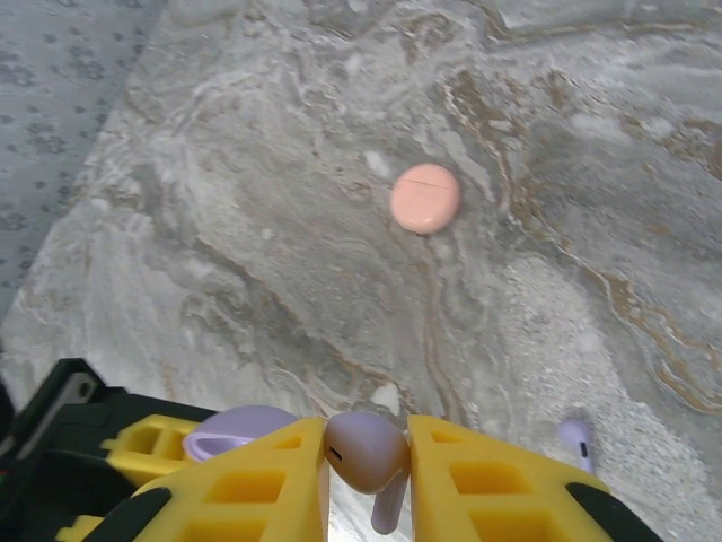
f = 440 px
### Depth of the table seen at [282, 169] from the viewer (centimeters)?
39.9

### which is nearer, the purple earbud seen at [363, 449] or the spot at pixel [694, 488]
purple earbud seen at [363, 449]

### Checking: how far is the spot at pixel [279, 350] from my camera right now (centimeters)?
34.4

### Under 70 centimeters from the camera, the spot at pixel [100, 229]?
Yes

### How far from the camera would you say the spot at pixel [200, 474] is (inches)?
2.7

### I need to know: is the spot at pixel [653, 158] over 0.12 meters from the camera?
Yes

